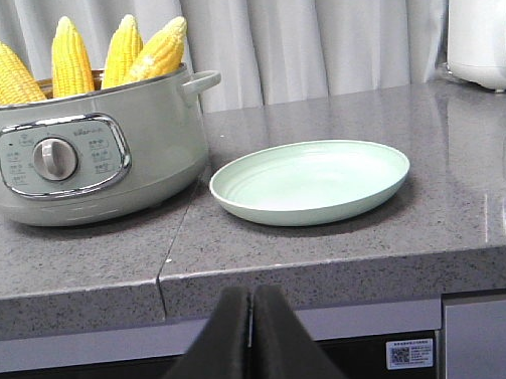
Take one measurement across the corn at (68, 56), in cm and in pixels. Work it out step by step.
Physical size ≈ 4.3 cm
Opposite edges: (52, 57), (88, 55)
Size in pixels = sqrt((88 - 52)^2 + (57 - 55)^2) = 36 px
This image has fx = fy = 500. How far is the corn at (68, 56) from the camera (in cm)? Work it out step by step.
Distance = focal length * physical size / size in pixels = 500 * 4.3 / 36 = 59.7 cm
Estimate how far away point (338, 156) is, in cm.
56.3
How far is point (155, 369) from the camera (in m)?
0.45
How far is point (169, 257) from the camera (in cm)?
43.3
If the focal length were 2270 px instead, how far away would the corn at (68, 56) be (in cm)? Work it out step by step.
Distance = focal length * physical size / size in pixels = 2270 * 4.3 / 36 = 271.1 cm
